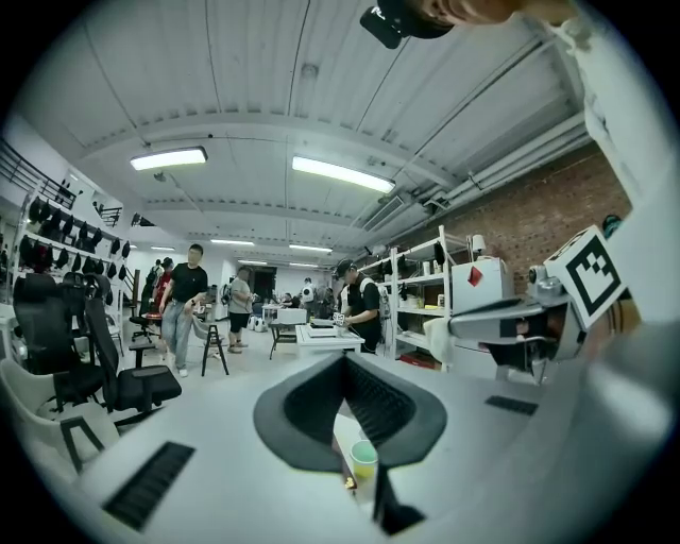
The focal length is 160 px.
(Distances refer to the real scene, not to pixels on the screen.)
Straight-line distance, point [328, 281] to point [469, 316]: 18.5 ft.
Straight-line distance, point [320, 238] to point [223, 204]: 8.6 ft.
Straight-line distance, point [422, 316] to point [313, 177]: 8.7 ft.
The camera is separated from point [320, 238] by 15.0 ft.
Behind point [469, 316], at a greater camera distance, sits point [223, 204], by 8.2 ft.
